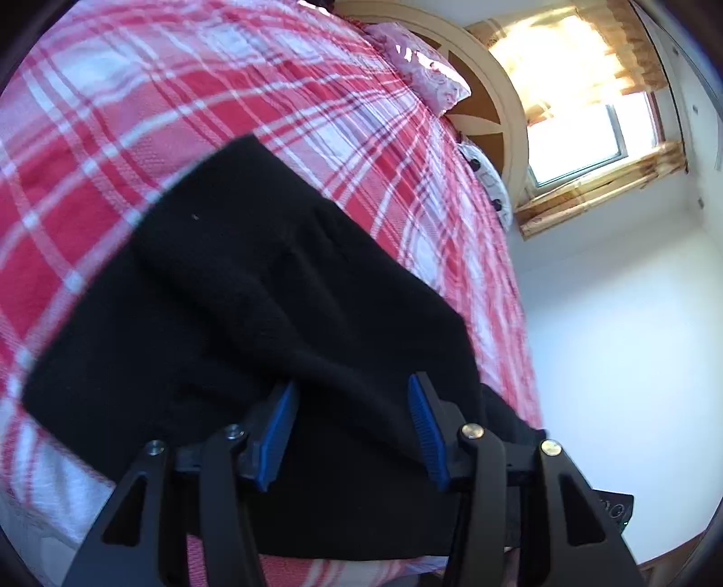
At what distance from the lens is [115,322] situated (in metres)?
0.072

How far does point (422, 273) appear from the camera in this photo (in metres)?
0.289

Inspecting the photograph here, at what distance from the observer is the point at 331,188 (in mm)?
202

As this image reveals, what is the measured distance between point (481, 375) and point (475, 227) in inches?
18.65

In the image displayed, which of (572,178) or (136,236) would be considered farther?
(572,178)

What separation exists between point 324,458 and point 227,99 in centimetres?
22.9

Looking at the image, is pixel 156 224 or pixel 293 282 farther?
pixel 293 282

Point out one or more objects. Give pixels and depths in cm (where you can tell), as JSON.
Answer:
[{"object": "pink pillow", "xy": [429, 68]}, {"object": "white wall", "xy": [610, 339]}, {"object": "white patterned pillow", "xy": [493, 190], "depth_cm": 128.7}]

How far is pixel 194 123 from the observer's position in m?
0.114

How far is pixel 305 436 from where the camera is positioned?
11.2 cm

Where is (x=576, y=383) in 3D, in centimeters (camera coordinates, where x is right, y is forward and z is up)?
(146.3, 132.7, -49.2)

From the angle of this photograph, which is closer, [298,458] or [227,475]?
[227,475]

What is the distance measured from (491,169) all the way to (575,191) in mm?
794

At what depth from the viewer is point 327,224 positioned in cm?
14.7

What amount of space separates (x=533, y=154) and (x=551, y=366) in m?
1.486

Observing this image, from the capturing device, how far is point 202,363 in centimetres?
9.2

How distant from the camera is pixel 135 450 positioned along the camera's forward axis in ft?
0.206

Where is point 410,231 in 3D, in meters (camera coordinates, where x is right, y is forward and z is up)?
(0.064, 0.297, 0.085)
